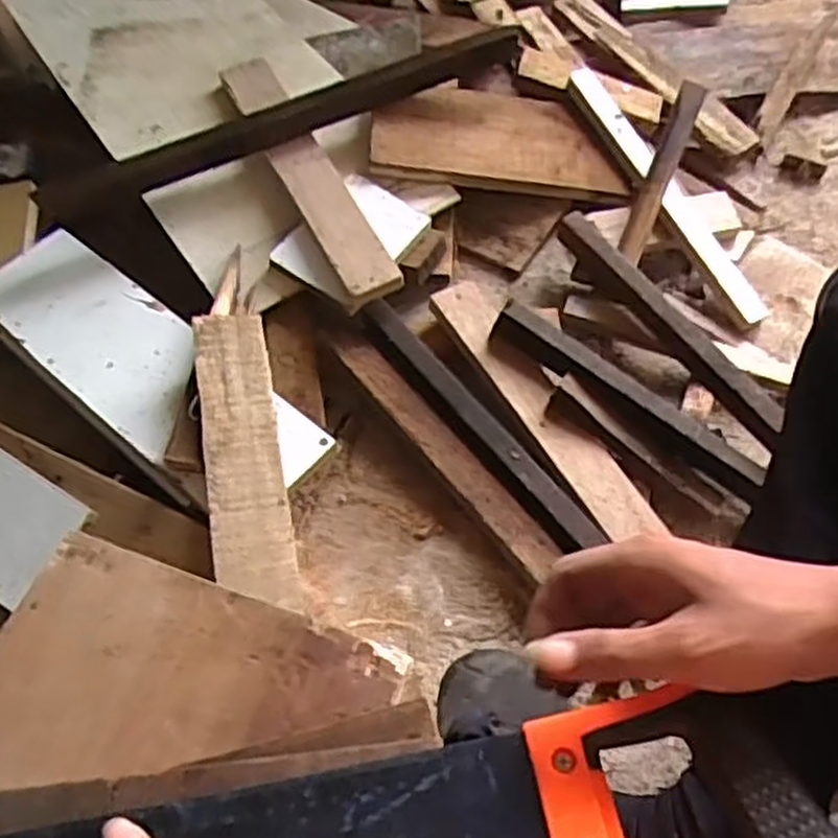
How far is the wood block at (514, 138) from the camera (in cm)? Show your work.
Opposite edges: (368, 156), (629, 187)
Physical size: about 28.4 cm
Apparent size = sqrt((629 - 368)^2 + (187 - 156)^2) = 263 px
Focal length: about 820 px
Distance from the camera = focal length * physical size / apparent size = 820 * 28.4 / 263 = 88.5 cm
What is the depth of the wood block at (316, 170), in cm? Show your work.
Opposite edges: (243, 62), (383, 296)
Physical size: about 27.6 cm
Apparent size = sqrt((383 - 243)^2 + (296 - 62)^2) = 273 px
Distance from the camera = focal length * physical size / apparent size = 820 * 27.6 / 273 = 82.9 cm
